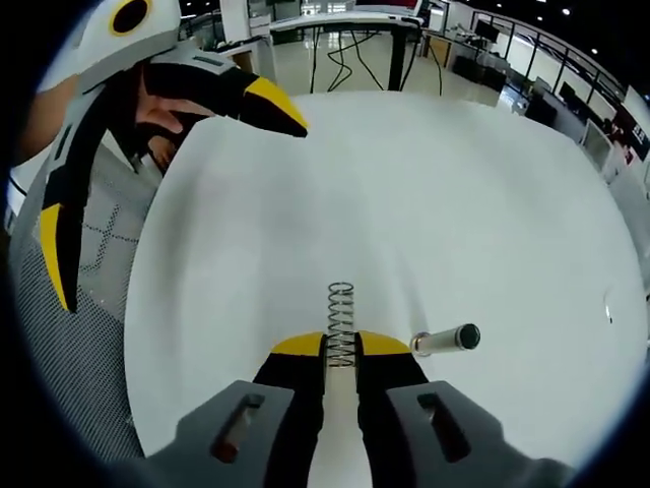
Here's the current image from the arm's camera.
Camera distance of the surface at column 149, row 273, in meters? ~0.146 meters.
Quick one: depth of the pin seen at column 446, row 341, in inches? ~3.0 inches.
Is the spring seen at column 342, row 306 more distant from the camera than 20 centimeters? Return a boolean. False
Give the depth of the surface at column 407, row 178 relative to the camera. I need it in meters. ~0.188 meters.
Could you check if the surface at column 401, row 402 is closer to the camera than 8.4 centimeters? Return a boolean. True
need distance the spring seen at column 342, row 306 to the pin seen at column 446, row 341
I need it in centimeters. ~7.0 centimeters.
